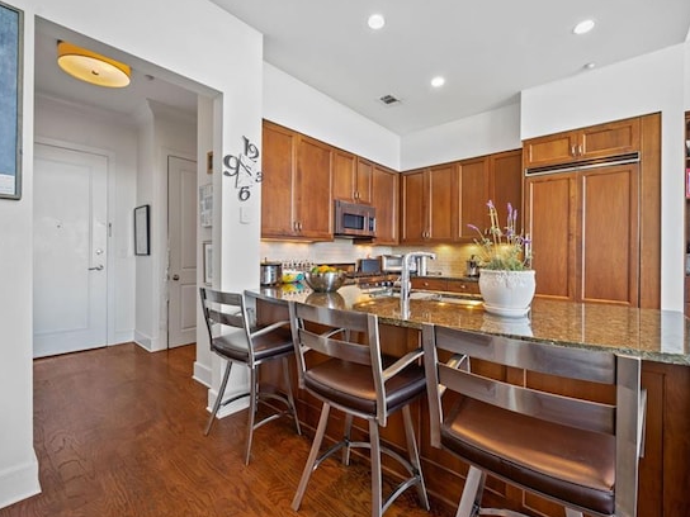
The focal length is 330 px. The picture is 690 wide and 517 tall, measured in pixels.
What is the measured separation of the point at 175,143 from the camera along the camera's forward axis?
407 centimetres

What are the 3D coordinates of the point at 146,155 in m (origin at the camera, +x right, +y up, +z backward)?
(-2.44, 1.27, -4.08)

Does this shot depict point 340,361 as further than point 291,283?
No

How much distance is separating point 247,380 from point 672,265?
362 cm

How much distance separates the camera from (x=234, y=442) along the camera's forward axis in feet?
6.78

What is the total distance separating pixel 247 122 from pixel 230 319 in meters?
1.57

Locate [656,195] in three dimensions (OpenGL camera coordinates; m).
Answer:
(2.67, 0.54, -2.80)

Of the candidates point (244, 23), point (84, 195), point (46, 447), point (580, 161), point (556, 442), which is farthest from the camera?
point (84, 195)

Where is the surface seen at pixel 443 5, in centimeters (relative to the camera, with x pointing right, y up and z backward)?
(70, 180, -232)

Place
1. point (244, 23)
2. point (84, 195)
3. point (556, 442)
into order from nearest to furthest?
1. point (556, 442)
2. point (244, 23)
3. point (84, 195)

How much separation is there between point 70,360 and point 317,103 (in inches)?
151

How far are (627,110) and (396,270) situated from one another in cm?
308

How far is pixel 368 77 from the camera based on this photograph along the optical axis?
11.0 feet

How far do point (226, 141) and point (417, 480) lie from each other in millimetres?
2424

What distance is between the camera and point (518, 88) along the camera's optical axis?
3.47 meters

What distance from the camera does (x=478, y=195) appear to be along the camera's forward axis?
410 centimetres

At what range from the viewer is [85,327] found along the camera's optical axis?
395cm

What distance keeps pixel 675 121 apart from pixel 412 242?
2853 mm

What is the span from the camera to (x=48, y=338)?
3.69 metres

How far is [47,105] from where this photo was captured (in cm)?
364

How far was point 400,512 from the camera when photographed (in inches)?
58.6

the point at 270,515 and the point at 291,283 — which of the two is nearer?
the point at 270,515

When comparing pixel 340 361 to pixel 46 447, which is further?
pixel 46 447
